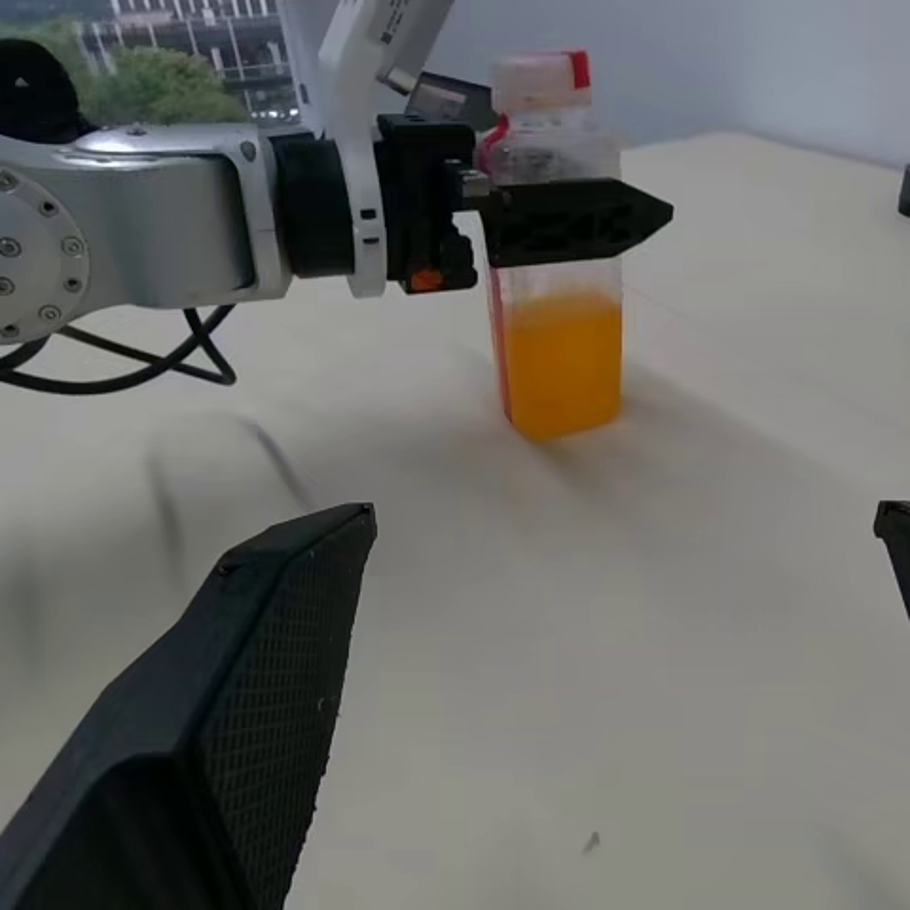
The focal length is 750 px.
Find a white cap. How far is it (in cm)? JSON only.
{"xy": [533, 80], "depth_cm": 26.3}
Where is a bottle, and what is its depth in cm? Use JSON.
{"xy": [554, 313], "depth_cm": 31.9}
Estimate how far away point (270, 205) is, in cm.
26.3
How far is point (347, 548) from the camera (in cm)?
9.2
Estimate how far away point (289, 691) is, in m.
0.07
